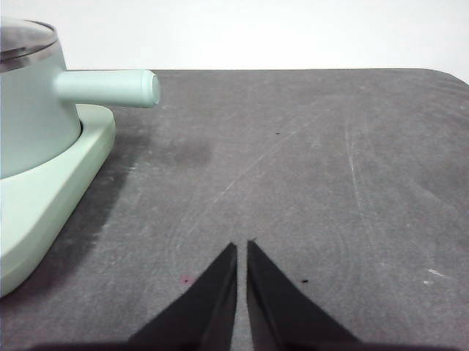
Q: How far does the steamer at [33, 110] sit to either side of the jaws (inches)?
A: left 6.4
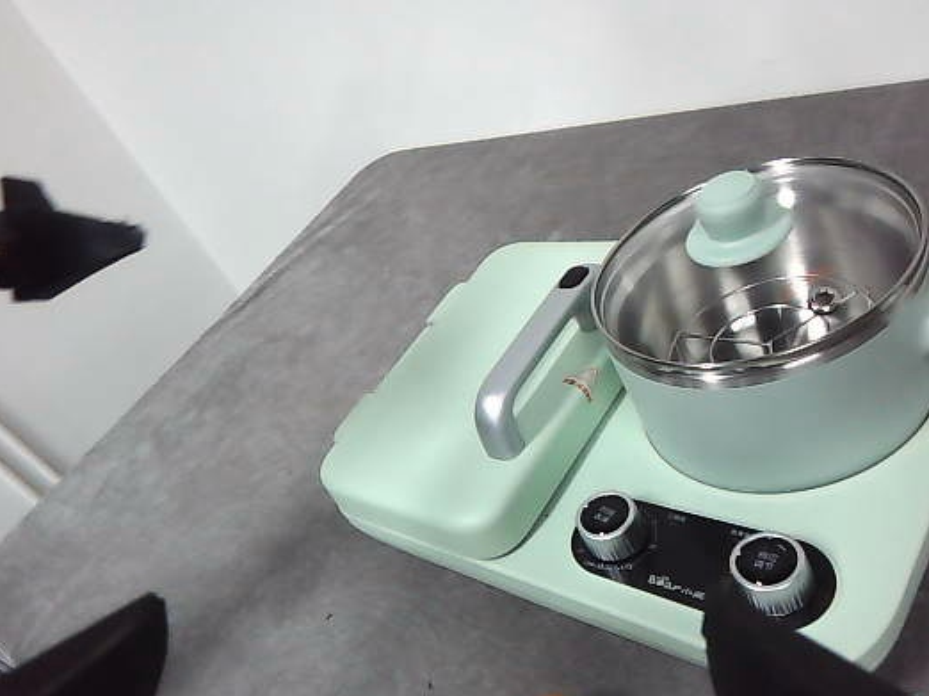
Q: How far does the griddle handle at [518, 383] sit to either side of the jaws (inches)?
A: right 1.9
